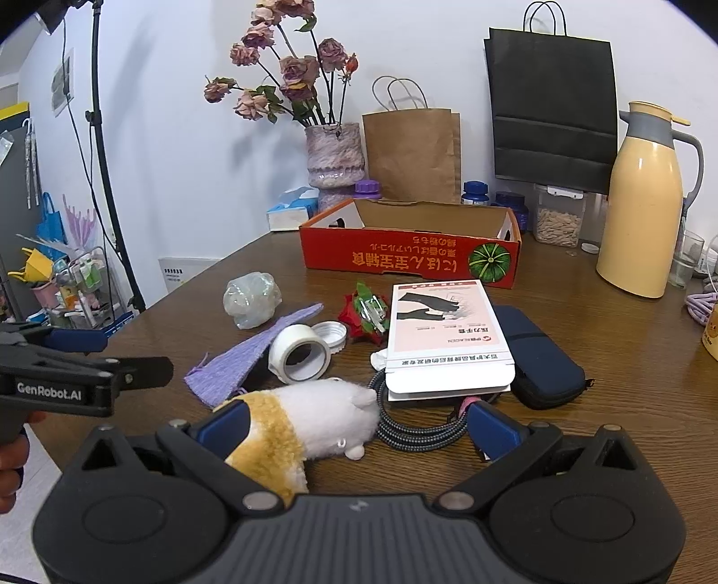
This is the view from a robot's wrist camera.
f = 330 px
(1) Distance from the spot at (x=390, y=187) to the white-and-tan plush toy @ (x=305, y=427)? (Unit: centimeters) Roughly is fine.
Solution: 63
(2) Distance from the spot at (x=129, y=379) to the spot at (x=177, y=340)? (Unit: centimeters) Roughly is fine.
Solution: 26
(3) Distance from the spot at (x=337, y=281) to the spot at (x=311, y=115)? (Unit: centimeters) Roughly is fine.
Solution: 43
(4) Distance from the spot at (x=535, y=187) to the spot at (x=199, y=388)? (Unit: centimeters) Roughly is fine.
Solution: 66
(5) depth from camera for the spot at (x=337, y=281)
(Unit: centimeters) Roughly is fine.
Solution: 49
(6) How far off is the white-and-tan plush toy @ (x=305, y=427) from whoever took this picture? (Unit: centimeters) Roughly is fine.
Solution: 20
(7) Depth reading at the spot at (x=177, y=340)? (Unit: centimeters) Roughly is fine.
Solution: 38
